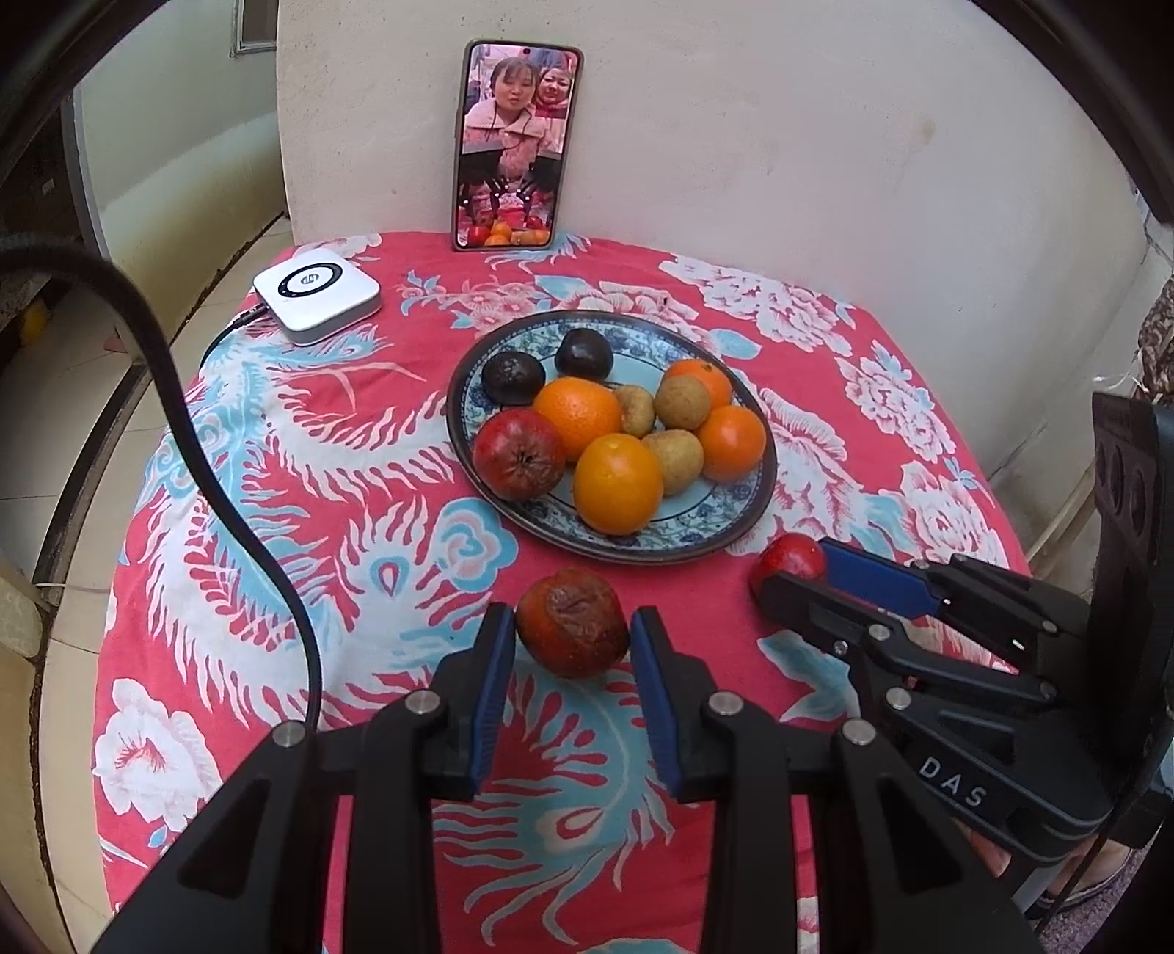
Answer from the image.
[INFO] farther item, the blue patterned plate vs the white charger: the white charger
[INFO] object width the wrinkled brown-red fruit at pixel (569,617): 3 centimeters
[INFO] shallower of the tan round fruit at pixel (679,452) and the wrinkled brown-red fruit at pixel (569,617): the wrinkled brown-red fruit
